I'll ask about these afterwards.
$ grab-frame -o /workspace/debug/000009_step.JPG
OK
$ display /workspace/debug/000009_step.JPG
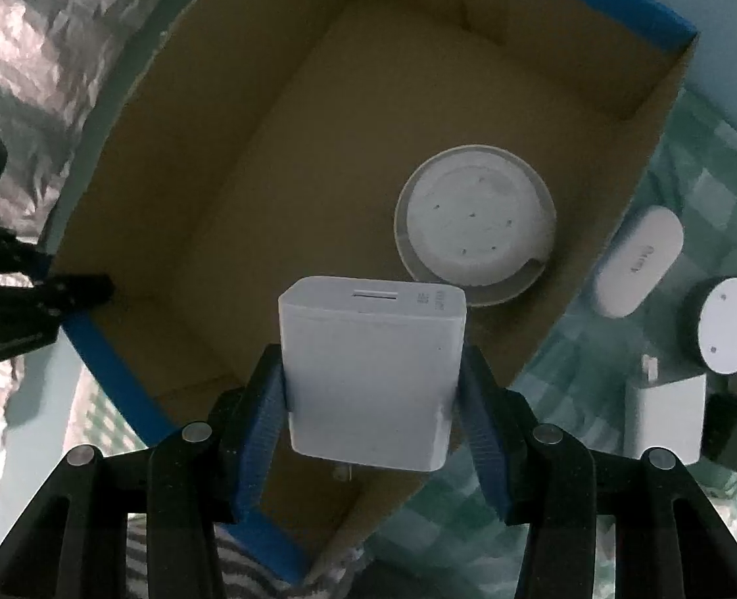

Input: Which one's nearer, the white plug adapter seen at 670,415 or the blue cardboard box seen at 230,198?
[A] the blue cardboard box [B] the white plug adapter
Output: [B]
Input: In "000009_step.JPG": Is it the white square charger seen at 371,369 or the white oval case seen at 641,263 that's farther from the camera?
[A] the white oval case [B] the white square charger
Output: [A]
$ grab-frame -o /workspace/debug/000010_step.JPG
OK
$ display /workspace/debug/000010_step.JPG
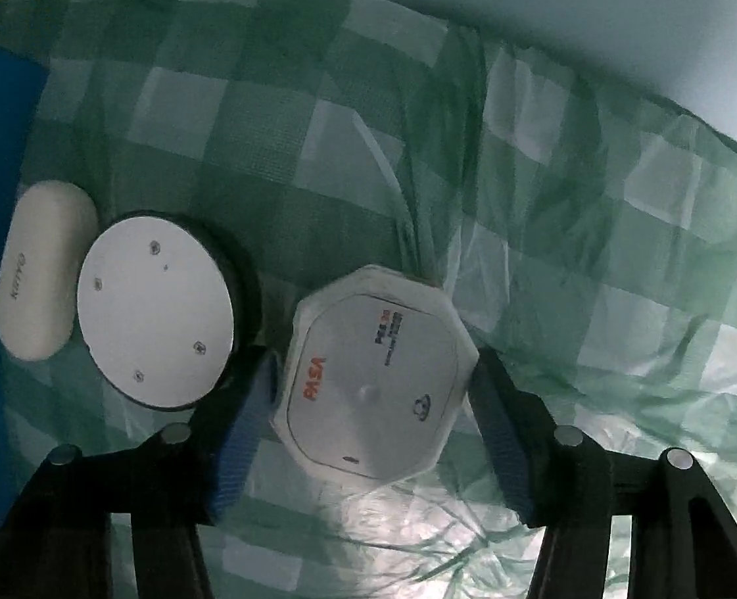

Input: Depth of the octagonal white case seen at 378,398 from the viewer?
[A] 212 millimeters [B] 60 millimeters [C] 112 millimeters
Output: [C]
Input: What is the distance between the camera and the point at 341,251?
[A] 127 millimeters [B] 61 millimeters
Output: [A]
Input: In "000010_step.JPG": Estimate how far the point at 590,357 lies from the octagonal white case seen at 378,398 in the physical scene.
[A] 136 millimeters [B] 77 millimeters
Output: [B]
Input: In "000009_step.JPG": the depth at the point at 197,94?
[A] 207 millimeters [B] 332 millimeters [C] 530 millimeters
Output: [A]
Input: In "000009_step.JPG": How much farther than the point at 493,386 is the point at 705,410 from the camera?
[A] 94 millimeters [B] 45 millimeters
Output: [A]
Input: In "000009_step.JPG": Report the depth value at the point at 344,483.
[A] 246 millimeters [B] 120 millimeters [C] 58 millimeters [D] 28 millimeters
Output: [A]
